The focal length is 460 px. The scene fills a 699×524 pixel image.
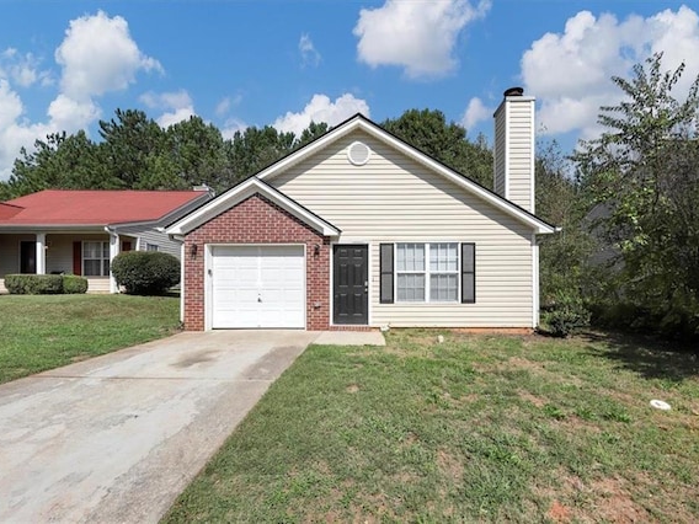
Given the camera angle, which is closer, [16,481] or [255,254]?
[16,481]

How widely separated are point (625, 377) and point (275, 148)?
37360 mm

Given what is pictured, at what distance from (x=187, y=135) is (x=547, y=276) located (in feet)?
112

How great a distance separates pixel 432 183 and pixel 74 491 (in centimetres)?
953

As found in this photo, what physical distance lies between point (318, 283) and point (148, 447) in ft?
22.6

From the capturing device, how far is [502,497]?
10.7ft

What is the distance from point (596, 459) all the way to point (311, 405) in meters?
2.83

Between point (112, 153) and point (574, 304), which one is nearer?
point (574, 304)

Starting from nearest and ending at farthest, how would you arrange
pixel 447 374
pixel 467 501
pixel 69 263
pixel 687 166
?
pixel 467 501
pixel 447 374
pixel 687 166
pixel 69 263

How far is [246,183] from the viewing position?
10646mm

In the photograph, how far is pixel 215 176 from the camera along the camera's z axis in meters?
39.1

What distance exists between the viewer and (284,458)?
3.80 m

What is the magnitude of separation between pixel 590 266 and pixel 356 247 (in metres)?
8.53

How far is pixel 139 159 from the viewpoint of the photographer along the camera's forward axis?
128 feet

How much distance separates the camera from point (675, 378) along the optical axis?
270 inches

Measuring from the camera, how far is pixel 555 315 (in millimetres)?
10460

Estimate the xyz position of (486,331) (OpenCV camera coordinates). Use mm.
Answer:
(3357, 1697, 11036)

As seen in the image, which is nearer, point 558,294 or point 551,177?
point 558,294

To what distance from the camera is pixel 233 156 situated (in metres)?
40.3

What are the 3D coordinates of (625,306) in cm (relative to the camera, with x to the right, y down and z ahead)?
(733, 119, 1185)

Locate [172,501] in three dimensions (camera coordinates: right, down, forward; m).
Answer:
(-1.24, 1.68, 3.25)

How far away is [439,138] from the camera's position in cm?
3555

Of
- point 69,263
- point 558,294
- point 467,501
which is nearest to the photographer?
point 467,501
